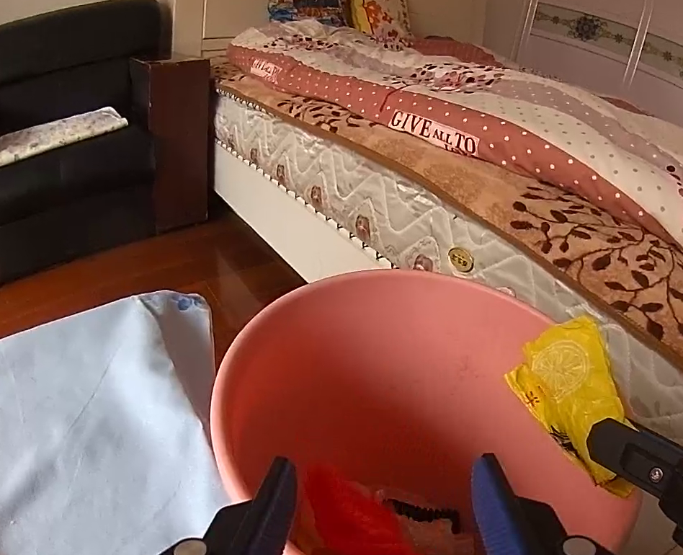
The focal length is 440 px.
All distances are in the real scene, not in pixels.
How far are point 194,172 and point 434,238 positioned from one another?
36.02 inches

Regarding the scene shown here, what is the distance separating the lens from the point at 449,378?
1.052 ft

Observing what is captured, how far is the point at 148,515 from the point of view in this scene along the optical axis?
0.17 meters

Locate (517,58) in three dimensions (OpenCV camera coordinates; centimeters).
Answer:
(118.2, -161.6, 272.8)

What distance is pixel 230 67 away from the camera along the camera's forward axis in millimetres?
1310

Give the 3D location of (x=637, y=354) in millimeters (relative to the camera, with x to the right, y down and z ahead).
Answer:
(329, 74, 412)

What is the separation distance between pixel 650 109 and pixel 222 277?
99.67 inches

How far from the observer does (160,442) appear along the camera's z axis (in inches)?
7.95

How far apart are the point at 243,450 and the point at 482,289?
18.6 centimetres

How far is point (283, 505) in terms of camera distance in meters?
0.10

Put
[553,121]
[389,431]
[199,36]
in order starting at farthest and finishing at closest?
1. [199,36]
2. [553,121]
3. [389,431]

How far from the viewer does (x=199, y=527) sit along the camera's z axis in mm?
165

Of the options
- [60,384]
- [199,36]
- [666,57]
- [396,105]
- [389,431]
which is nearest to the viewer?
[60,384]

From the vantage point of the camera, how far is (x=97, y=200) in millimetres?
1133

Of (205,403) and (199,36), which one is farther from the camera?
(199,36)

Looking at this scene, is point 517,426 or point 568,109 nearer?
point 517,426

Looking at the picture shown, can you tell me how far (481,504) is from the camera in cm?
9.8

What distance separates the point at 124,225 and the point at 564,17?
2.88 metres

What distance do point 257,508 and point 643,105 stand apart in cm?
293.4

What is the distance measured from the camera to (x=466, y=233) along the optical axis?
601 mm

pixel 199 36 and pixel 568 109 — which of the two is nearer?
pixel 568 109

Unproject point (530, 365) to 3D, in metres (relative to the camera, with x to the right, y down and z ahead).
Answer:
(0.092, 0.041, 0.200)

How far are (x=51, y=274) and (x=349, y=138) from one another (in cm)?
97.5
